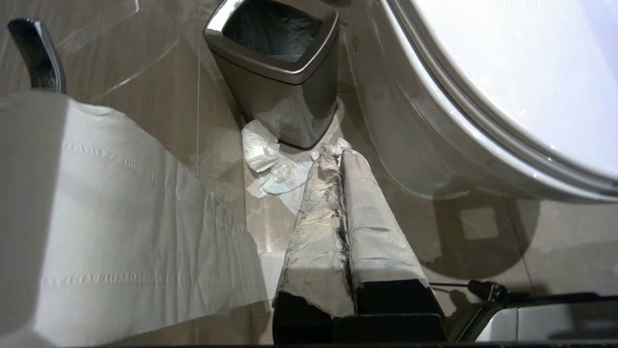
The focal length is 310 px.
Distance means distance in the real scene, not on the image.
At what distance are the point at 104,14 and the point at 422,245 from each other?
2.215ft

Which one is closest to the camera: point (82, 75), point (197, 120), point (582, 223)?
point (82, 75)

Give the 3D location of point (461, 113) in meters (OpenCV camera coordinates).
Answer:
(0.167, -0.073, 0.346)

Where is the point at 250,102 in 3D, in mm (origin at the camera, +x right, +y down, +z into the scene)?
(-129, -166, 679)

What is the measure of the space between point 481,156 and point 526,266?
47.1 cm

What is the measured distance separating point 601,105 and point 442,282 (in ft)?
1.525

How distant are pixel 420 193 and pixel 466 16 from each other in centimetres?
45.7

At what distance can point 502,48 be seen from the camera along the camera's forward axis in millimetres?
326

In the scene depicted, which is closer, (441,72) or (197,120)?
(441,72)

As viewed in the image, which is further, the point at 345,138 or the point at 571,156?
the point at 345,138

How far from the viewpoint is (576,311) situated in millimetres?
413

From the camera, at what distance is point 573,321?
0.409m

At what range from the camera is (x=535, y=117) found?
306 millimetres

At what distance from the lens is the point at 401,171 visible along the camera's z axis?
28.44 inches

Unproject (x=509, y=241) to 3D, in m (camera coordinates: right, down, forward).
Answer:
(0.440, 0.138, 0.690)

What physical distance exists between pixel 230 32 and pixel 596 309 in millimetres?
706

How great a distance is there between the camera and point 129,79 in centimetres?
34.8

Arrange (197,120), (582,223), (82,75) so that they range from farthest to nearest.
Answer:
(582,223) → (197,120) → (82,75)

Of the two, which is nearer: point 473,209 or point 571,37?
point 571,37

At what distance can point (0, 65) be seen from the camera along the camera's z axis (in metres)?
0.205

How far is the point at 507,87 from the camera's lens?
0.315 metres

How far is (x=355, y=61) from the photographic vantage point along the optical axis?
797mm

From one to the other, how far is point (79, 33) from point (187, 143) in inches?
8.62
